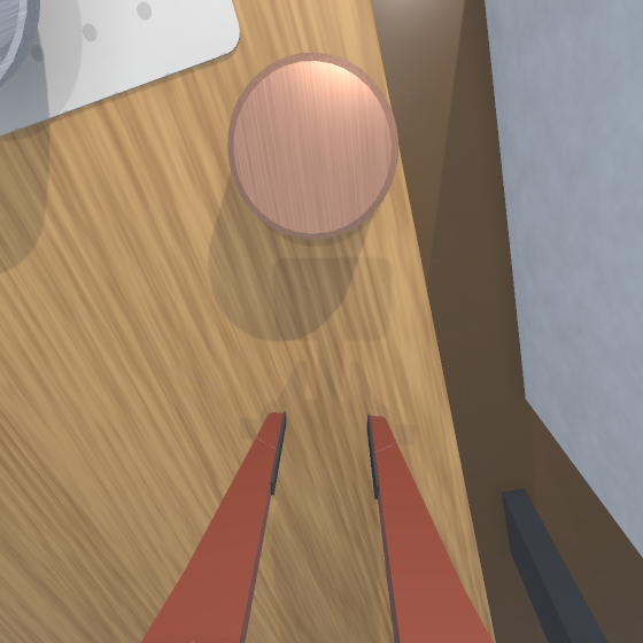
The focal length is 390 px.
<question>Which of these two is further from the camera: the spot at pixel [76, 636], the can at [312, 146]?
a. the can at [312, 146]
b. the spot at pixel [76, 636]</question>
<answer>b</answer>
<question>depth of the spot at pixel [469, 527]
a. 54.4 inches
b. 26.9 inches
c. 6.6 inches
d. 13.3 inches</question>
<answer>d</answer>
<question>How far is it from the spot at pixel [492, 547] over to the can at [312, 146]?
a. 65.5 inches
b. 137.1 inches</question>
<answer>a</answer>
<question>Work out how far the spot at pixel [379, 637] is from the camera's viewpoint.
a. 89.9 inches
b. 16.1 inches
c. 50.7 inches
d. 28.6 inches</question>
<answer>b</answer>
